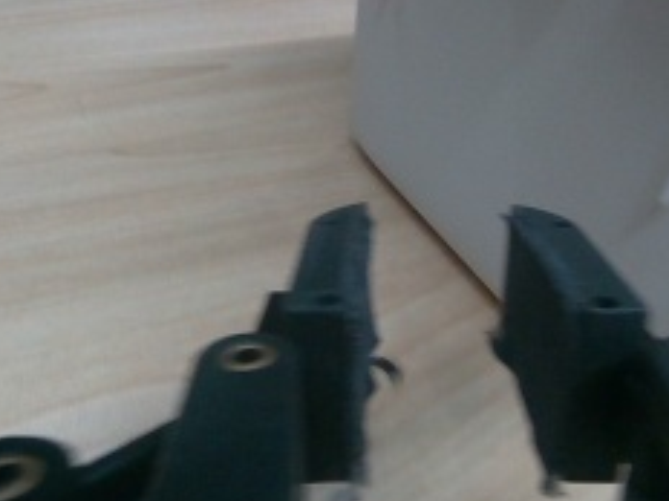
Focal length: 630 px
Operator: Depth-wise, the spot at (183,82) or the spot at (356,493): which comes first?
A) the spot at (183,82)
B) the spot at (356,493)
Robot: B
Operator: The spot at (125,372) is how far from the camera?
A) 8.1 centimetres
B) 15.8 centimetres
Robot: B
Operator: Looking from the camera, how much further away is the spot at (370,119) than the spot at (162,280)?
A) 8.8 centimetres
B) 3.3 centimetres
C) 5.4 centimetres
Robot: B
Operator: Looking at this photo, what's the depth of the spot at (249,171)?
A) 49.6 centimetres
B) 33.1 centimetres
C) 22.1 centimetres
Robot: C
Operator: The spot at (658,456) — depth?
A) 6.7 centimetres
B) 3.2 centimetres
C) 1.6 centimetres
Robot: A
